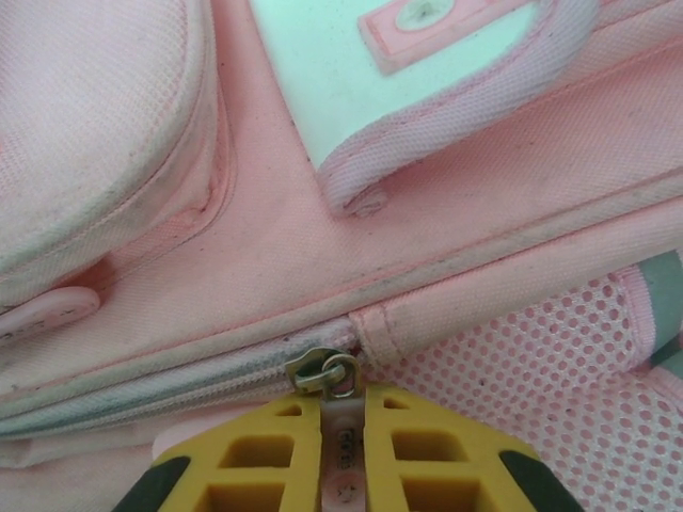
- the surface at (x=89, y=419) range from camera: 10.7 cm
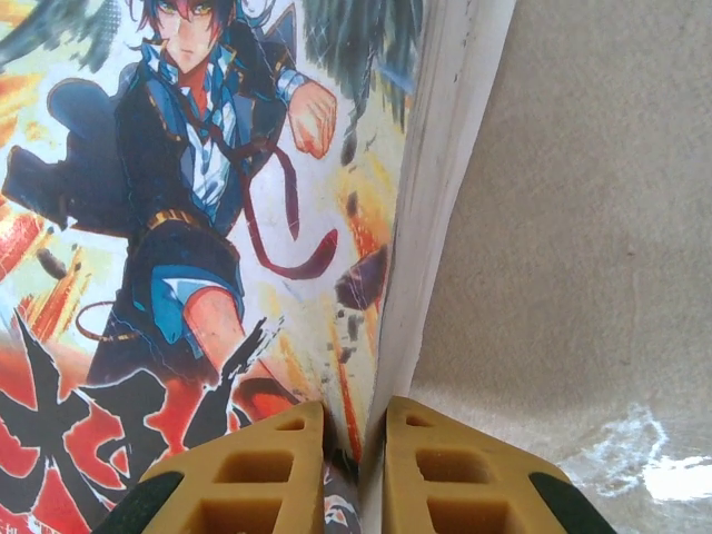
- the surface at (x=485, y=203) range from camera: 9.0 cm
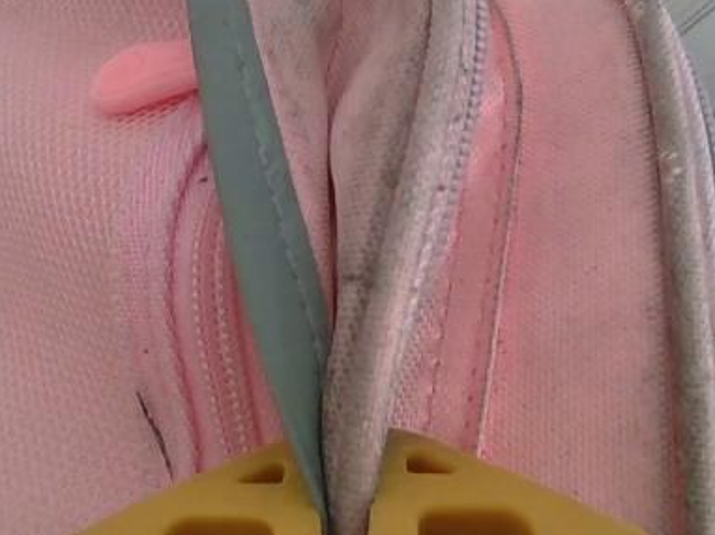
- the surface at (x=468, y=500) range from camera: 7.5 cm
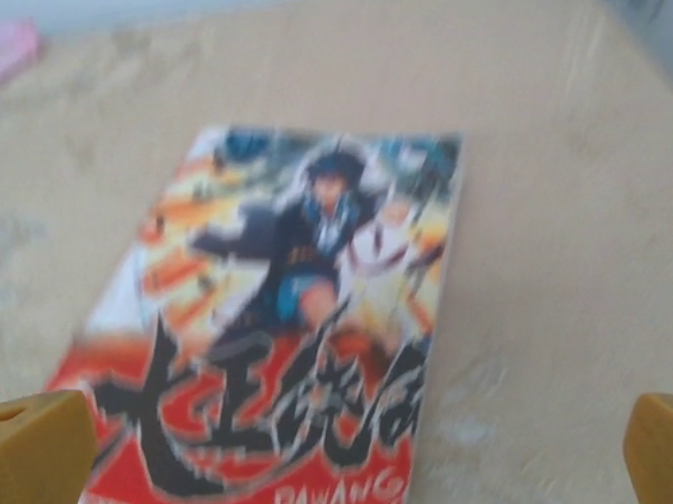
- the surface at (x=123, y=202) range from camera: 29.7 cm
